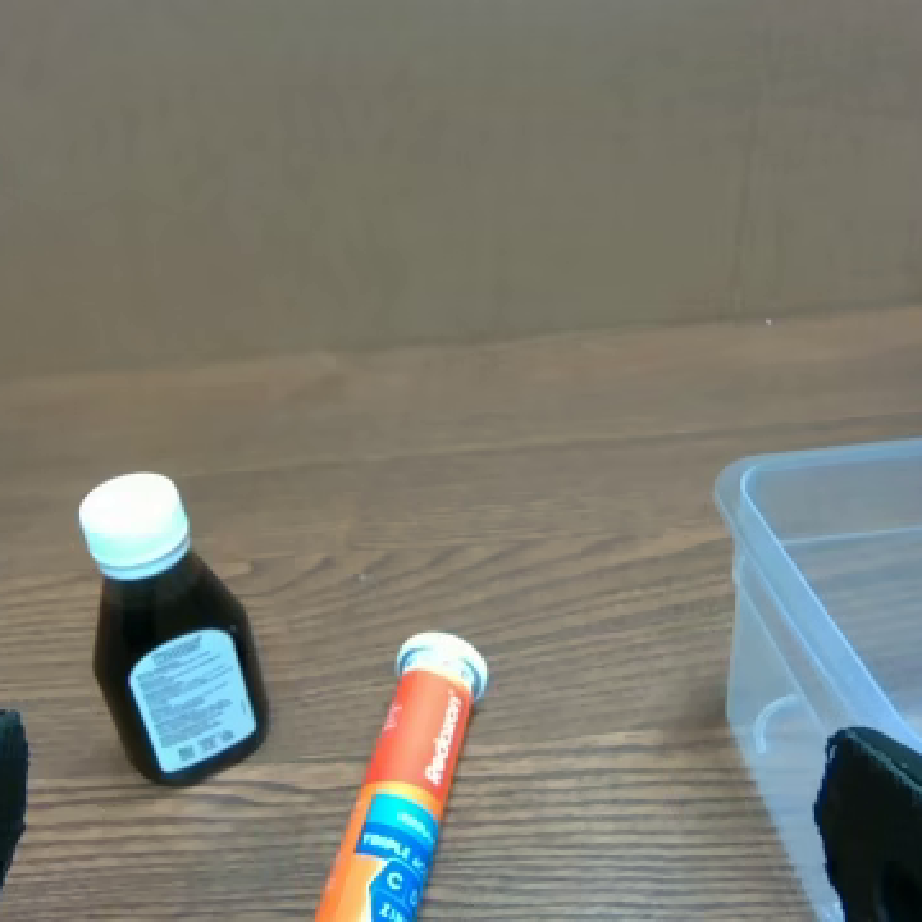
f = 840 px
Estimate how far the white cap @ (137, 523) sits to the left or right of the gripper tips.

I need to move sideways to line up with the white cap @ (137, 523), and the move is 3.4 in left.

What vertical jog, in the gripper frame, puts the fingertips in line with the orange tube?

Looking through the wrist camera, the vertical separation between the gripper's forward line and the orange tube is 5.1 in down.

Would you say the dark bottle is less than 18 in from the gripper's fingertips?

Yep.

How far in front of the end effector tip, along its axis, is the orange tube?

Looking down the gripper's axis, the fingertips are behind the orange tube by 3.8 in.

Work out how far left or right the orange tube is from the claw.

For the fingers to line up with the orange tube, the hand should shift 0.3 in left.

